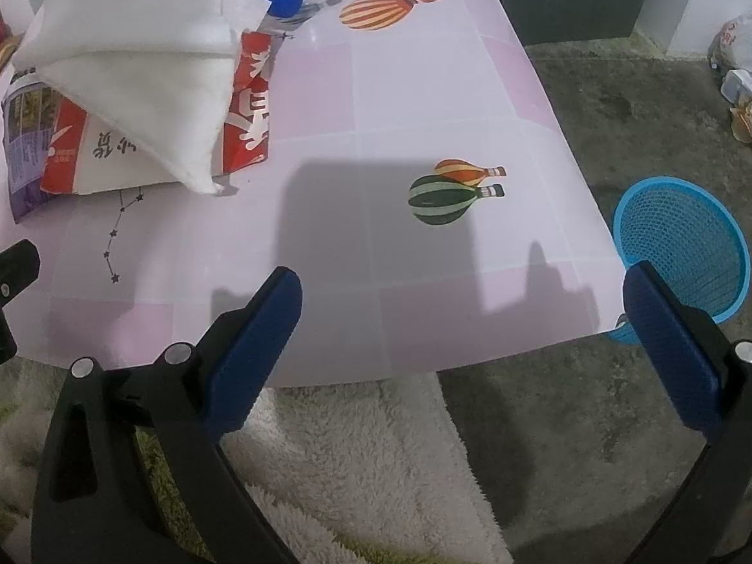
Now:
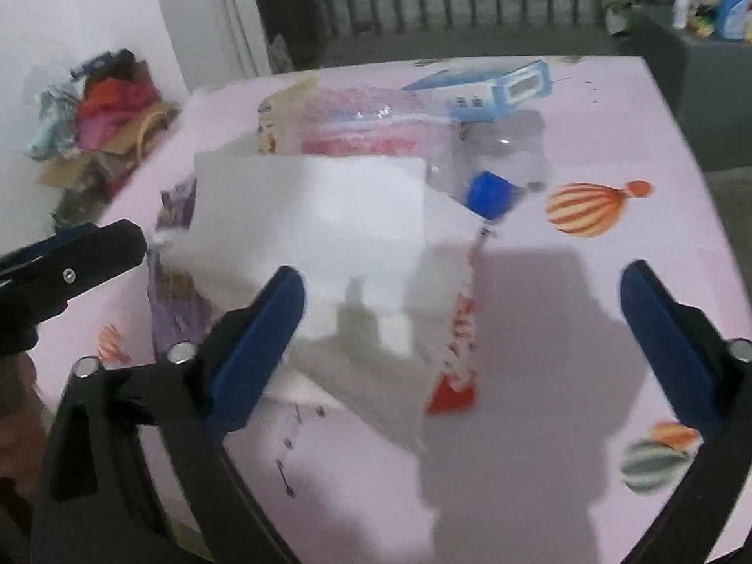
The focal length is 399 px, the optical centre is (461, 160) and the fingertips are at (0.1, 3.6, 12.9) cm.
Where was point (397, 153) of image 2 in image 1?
out of view
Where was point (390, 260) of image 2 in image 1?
[187, 23]
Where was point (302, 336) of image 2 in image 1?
[114, 90]
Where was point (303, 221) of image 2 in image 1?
[120, 3]
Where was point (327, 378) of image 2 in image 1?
[133, 123]
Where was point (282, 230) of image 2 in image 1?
[102, 10]
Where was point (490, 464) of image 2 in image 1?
[281, 206]
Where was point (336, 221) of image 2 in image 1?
[146, 1]
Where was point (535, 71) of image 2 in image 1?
out of view
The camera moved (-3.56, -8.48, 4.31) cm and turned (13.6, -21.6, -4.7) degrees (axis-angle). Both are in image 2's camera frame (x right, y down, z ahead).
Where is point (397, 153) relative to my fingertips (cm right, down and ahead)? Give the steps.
Same point in image 1: out of view, so can't triangulate
Depth ~ 23.2 cm
Right of the camera = (x - centre x) * depth / focal length = (397 - 461) * 23.2 / 399 = -3.7 cm
Down from the camera = (y - centre y) * depth / focal length = (153 - 160) * 23.2 / 399 = -0.4 cm
Offset = (right, down, depth) - fingertips = (-3.7, -0.4, 23.2) - (0.1, 3.6, 12.9) = (-3.8, -4.0, 10.3) cm
Is that point where the fingertips would close? no
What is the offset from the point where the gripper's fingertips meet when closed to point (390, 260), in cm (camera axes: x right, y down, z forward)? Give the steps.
Same point in image 1: (187, 23)
Lens distortion: too large to triangulate
Depth ~ 18.3 cm
Right of the camera ~ -3.4 cm
Down from the camera ~ 4.7 cm
Offset = (right, down, depth) - fingertips = (-3.4, 4.7, 18.3) - (0.1, 3.6, 12.9) = (-3.5, 1.1, 5.4) cm
Is that point where the fingertips would close? no
